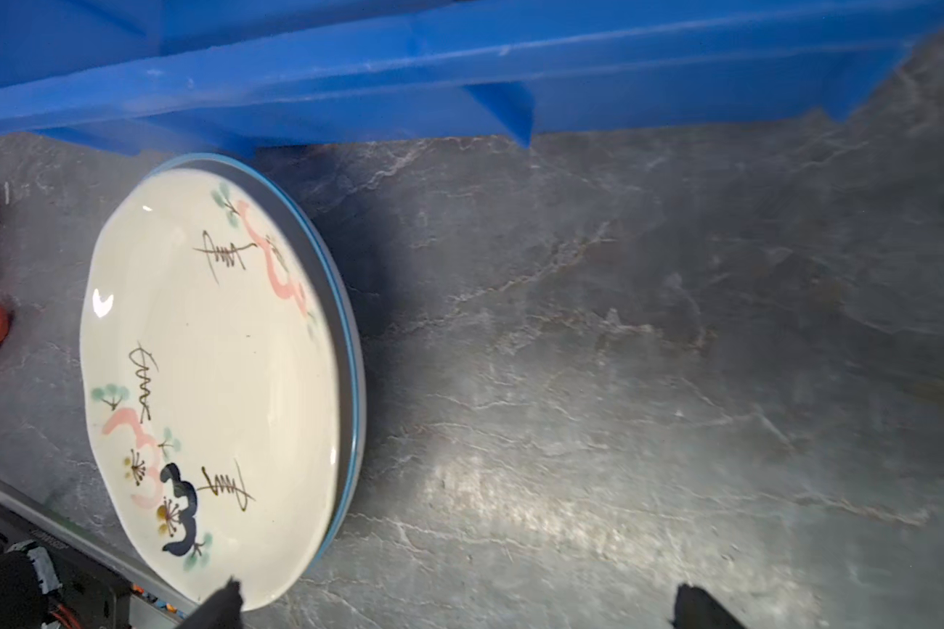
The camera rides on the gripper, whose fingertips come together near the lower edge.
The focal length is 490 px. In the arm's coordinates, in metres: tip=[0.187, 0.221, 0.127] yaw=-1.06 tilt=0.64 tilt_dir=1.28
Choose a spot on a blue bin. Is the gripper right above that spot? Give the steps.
Blue bin: pixel (128, 33)
Spot straight below the gripper: (583, 462)
Gap right in the picture ≈ -0.250 m
Gap up in the picture ≈ 0.208 m
Picture right, in the arm's axes = (cos(yaw), sin(yaw)) = (cos(-1.06), sin(-1.06)) = (0.489, -0.872)
Picture up, in the arm's axes = (-sin(yaw), cos(yaw)) = (0.872, 0.489)
Move = gap right * picture right + gap up * picture up = -0.250 * (0.489, -0.872) + 0.208 * (0.872, 0.489) = (0.059, 0.320) m
Target = tip + move = (0.187, 0.221) + (0.059, 0.320) = (0.246, 0.541) m
Length of the move = sqrt(0.059^2 + 0.320^2) = 0.325 m
Lined up (within 0.02 m)? 0.325 >= 0.02, so no
